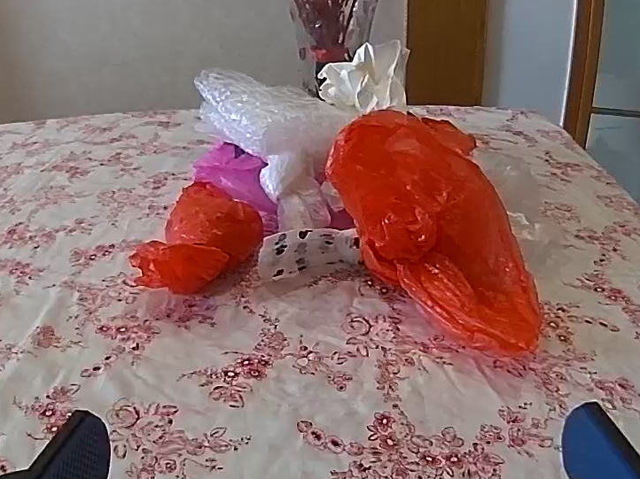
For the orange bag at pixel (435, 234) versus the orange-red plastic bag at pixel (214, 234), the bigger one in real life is the orange bag.
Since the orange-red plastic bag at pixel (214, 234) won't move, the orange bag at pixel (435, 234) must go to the left in the image to meet it.
